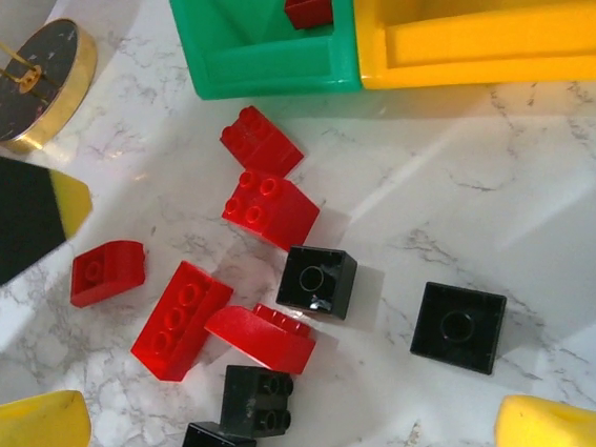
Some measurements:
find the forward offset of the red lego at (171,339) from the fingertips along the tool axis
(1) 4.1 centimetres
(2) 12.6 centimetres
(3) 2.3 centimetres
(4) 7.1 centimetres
(2)
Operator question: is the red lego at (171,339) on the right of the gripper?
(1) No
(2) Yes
(1)
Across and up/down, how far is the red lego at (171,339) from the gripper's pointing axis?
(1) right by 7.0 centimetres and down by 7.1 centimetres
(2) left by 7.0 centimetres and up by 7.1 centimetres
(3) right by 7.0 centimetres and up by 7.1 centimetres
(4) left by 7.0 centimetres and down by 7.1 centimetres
(4)
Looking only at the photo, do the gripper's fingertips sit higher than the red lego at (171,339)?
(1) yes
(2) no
(2)
